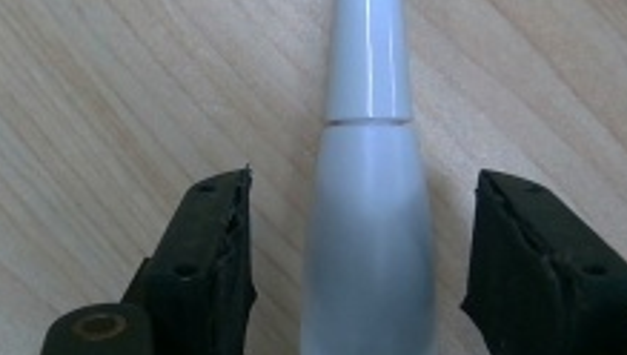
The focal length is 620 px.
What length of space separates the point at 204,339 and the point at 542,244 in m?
0.042

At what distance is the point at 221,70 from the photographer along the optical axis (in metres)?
0.123

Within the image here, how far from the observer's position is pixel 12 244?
0.405 feet

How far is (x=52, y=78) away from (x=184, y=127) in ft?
0.091

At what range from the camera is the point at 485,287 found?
9.2 centimetres

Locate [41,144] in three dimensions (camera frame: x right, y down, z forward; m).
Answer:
(-0.054, -0.007, 0.123)

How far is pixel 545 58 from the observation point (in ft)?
0.405

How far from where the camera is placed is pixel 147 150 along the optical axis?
0.404ft

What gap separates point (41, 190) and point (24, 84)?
0.070 feet

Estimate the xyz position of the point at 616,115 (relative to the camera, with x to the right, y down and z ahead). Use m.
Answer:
(0.060, -0.012, 0.124)

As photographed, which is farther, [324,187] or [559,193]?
[559,193]

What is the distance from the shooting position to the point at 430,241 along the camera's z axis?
0.094m

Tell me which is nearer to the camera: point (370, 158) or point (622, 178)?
point (370, 158)

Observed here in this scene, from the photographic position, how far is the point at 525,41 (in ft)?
0.404

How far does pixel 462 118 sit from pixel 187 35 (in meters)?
0.057

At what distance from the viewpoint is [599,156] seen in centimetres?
12.4

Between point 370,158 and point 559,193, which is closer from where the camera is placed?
point 370,158

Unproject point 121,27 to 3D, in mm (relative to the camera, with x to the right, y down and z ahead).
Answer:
(-38, -30, 122)

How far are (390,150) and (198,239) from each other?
1.24 inches

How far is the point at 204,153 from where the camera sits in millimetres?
123
